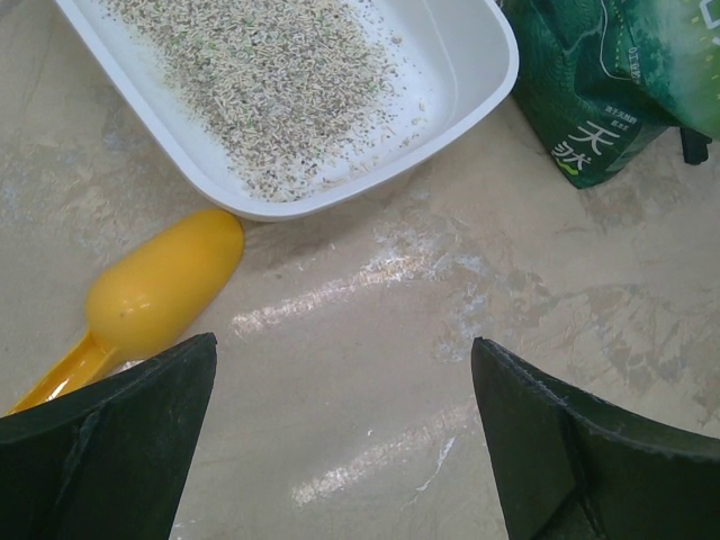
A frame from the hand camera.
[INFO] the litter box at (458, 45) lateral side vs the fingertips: right
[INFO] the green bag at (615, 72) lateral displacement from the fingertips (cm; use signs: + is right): 19
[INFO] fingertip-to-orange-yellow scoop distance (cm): 16
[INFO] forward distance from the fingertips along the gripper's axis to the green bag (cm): 23
